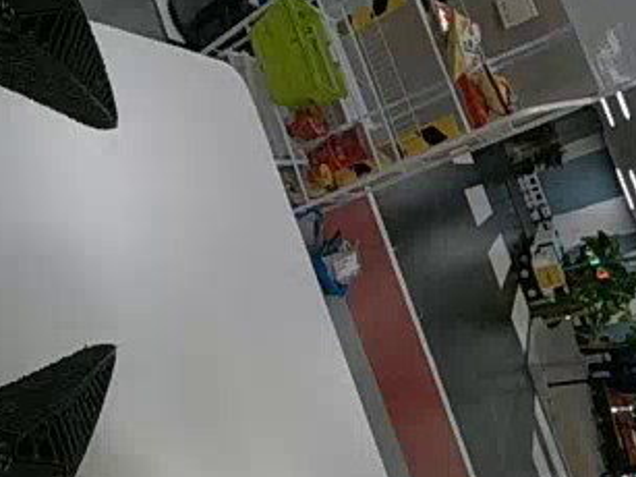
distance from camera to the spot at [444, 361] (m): 3.39
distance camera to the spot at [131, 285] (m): 0.31
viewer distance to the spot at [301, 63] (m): 1.48
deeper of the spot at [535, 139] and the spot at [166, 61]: spot at [535, 139]
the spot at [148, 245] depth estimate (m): 0.34
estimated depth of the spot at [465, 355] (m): 3.87
